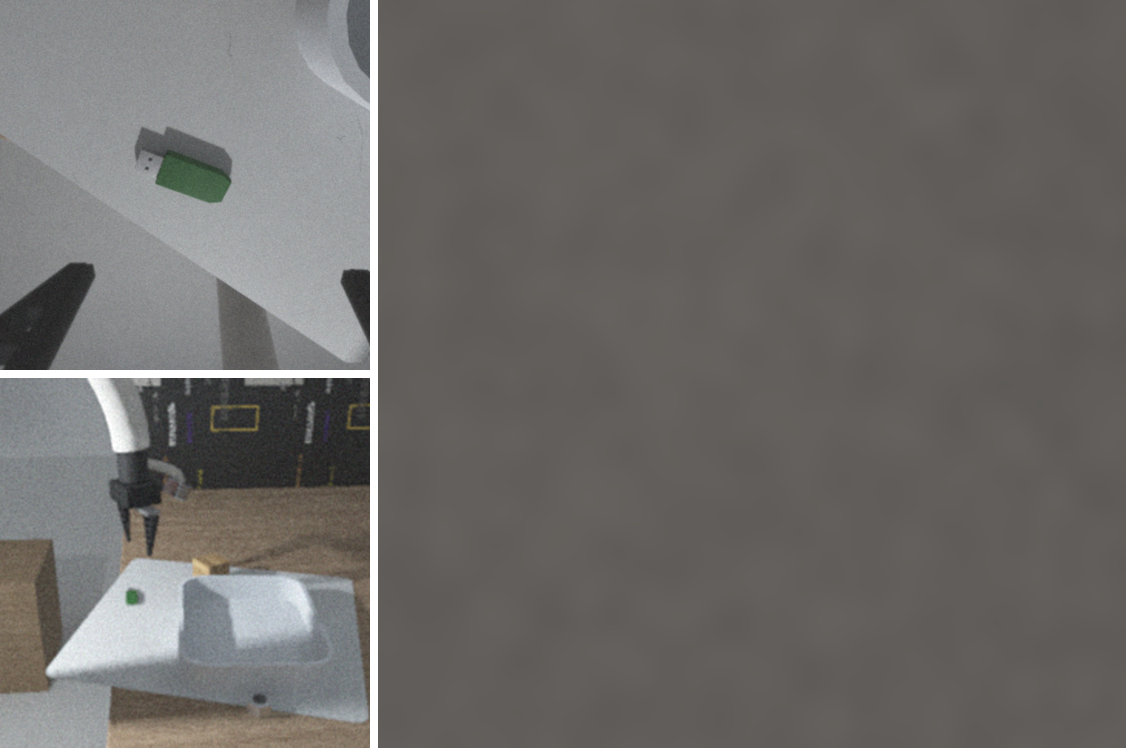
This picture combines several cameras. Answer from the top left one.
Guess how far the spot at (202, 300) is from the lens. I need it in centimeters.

129.4

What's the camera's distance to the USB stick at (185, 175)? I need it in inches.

6.2

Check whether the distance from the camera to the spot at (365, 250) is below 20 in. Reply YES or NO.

YES.

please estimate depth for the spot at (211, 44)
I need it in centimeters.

13.7

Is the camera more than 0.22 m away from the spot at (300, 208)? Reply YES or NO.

NO.

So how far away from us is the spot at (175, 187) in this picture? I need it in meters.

0.162

